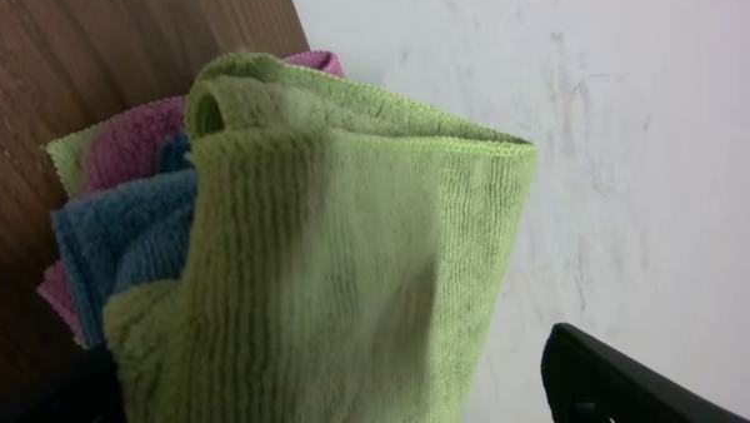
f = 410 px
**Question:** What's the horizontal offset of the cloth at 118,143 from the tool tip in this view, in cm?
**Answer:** 7.6 centimeters left

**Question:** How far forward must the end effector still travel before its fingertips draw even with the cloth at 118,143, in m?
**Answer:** 0.056 meters

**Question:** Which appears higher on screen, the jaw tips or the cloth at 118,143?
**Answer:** the cloth at 118,143

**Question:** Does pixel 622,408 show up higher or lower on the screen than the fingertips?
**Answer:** lower

